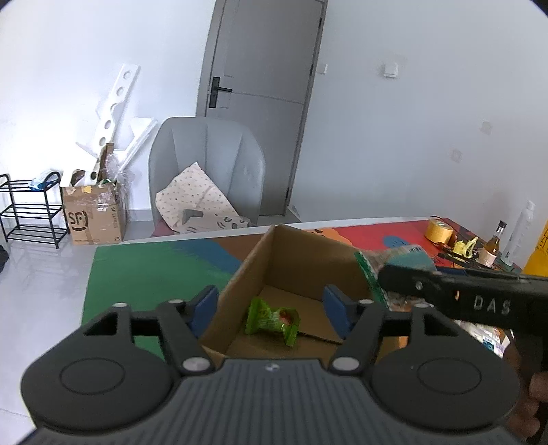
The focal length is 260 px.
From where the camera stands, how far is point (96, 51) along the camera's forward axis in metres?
1.073

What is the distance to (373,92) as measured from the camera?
127.8 centimetres

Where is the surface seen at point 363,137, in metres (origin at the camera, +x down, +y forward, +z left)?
(-0.555, 1.410, -0.561)

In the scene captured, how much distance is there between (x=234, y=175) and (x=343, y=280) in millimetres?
818

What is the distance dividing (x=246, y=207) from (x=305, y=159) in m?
1.155

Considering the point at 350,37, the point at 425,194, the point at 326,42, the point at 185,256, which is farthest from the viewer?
the point at 326,42

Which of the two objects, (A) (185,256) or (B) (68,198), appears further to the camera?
(B) (68,198)

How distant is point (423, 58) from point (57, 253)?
2.481 metres

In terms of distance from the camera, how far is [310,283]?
0.345 meters

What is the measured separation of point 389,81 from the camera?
1.150 meters

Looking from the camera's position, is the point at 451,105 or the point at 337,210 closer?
the point at 451,105

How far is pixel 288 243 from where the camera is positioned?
1.089 feet

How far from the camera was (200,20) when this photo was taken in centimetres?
127.1

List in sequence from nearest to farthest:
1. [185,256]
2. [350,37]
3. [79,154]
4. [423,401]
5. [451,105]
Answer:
[423,401]
[185,256]
[451,105]
[79,154]
[350,37]

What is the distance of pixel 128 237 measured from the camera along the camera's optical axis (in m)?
1.579

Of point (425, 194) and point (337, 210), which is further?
point (337, 210)

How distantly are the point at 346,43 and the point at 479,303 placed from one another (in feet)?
6.291

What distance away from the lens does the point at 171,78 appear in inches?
56.32

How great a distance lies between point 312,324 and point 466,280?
235 mm

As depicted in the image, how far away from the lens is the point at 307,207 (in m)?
2.054

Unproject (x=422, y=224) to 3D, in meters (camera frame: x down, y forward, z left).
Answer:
(-0.015, 0.743, -0.503)

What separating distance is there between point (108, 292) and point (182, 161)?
75.7 centimetres

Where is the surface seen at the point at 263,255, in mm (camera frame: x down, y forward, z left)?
(31, 299, 10)
